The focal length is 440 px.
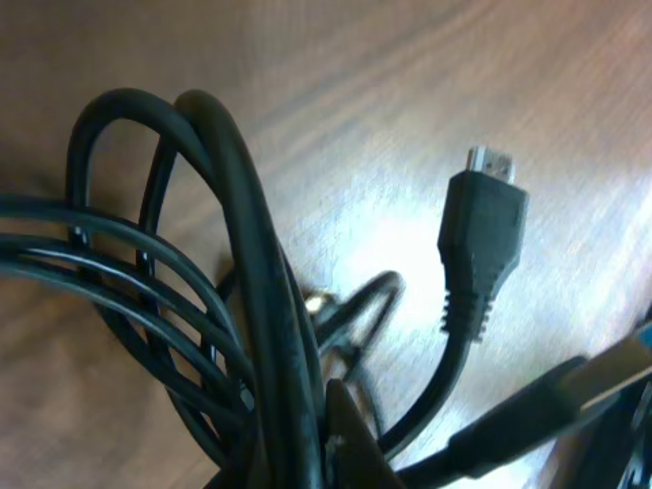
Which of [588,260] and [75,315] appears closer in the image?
[75,315]

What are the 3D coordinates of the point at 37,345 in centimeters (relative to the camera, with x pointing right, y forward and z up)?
(-8.8, 13.3, -3.1)

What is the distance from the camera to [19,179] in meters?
0.129

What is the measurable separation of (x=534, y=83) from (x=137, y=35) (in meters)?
0.249

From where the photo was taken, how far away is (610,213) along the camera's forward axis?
1.175 feet

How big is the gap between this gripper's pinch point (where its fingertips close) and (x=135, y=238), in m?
0.073

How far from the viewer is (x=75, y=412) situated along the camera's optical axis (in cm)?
13.9

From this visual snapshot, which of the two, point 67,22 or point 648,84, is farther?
point 648,84

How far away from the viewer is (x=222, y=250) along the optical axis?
6.58 inches

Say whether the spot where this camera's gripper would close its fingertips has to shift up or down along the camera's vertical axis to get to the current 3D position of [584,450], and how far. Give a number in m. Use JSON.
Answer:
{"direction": "down", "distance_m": 0.126}

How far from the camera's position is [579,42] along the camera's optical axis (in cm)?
32.4

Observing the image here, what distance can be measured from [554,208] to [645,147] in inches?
6.62

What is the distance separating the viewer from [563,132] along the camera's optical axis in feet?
1.023

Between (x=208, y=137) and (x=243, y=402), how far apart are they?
0.311 ft

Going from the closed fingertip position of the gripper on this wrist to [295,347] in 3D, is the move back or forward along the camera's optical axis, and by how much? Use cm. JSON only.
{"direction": "back", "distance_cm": 3.1}

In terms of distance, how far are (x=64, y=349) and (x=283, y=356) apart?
0.108 metres

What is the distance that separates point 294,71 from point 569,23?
0.245 meters

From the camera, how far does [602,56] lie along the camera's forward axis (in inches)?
13.59

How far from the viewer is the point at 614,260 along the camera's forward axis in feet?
1.193

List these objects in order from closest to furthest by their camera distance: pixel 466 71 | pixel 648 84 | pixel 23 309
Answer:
pixel 23 309
pixel 466 71
pixel 648 84

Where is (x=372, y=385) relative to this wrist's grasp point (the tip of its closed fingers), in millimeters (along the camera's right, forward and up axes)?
(25, 118, -34)

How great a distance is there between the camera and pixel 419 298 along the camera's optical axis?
23.0cm

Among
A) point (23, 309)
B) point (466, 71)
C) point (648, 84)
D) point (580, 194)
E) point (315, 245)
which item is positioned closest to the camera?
point (23, 309)

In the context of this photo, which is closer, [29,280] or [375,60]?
[29,280]

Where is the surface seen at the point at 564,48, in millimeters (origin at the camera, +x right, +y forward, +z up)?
(168, 311, 139)

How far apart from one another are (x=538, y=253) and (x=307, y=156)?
189 millimetres

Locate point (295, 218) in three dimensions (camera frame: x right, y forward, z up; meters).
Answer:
(-0.013, 0.186, 0.011)
